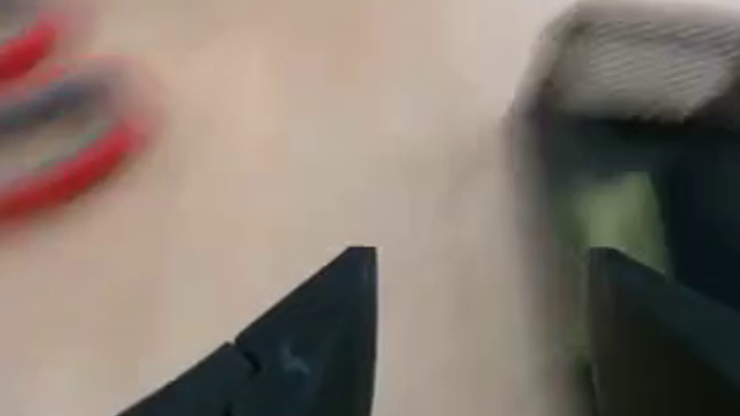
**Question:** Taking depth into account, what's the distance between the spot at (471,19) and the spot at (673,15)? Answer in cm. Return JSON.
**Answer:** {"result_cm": 7.5}

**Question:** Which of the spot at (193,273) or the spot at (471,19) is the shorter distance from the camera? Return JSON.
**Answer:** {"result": "spot at (193,273)"}

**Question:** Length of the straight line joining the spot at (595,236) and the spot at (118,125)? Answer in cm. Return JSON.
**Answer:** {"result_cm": 11.6}

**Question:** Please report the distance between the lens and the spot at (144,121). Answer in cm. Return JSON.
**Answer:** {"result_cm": 19.3}

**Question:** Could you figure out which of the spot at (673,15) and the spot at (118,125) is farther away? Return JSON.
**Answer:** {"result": "spot at (673,15)"}

